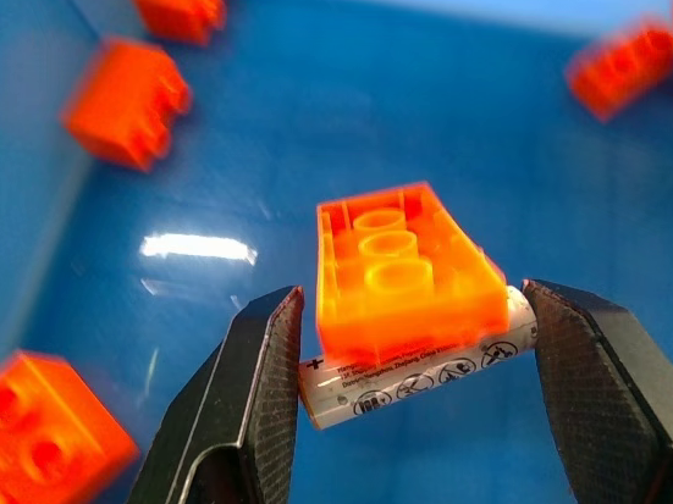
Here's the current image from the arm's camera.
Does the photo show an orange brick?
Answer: Yes
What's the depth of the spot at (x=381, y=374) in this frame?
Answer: Approx. 0.092 m
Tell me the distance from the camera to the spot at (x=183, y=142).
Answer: Approx. 0.167 m
